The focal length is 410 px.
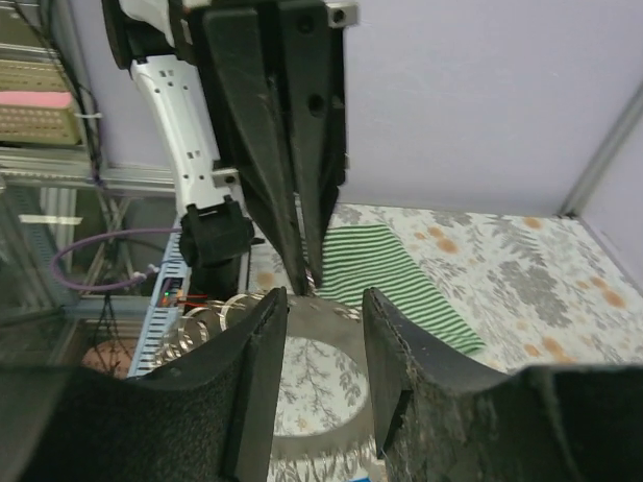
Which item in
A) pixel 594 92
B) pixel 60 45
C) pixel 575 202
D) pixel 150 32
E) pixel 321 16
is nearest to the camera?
pixel 321 16

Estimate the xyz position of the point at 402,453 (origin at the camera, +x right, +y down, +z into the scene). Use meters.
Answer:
(0.014, 0.038, 0.071)

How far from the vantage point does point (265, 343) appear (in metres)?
0.099

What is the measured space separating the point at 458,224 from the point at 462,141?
0.554 ft

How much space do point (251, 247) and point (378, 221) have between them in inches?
9.88

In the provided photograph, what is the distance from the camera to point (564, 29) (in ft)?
2.255

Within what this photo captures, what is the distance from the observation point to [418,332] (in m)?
0.099

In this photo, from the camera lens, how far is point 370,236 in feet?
2.344

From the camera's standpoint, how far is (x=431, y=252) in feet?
2.411

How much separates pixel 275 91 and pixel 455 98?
0.671 m

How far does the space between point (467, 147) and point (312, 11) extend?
73.4 cm

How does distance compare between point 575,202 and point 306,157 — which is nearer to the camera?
point 306,157

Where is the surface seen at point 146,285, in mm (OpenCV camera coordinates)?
(-256, 65, 598)

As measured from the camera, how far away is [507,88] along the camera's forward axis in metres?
0.750

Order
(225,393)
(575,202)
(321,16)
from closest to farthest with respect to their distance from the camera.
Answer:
(225,393) < (321,16) < (575,202)

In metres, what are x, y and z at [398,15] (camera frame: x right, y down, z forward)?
(0.125, -0.366, 0.657)

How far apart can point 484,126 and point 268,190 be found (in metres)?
0.739

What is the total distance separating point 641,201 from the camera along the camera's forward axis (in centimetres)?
77.6

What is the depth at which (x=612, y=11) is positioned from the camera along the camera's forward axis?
67.3cm

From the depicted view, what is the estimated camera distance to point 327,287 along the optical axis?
623 millimetres

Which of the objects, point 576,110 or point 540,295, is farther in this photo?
point 576,110

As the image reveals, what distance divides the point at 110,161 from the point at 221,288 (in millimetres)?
408

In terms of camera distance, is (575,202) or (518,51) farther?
(575,202)
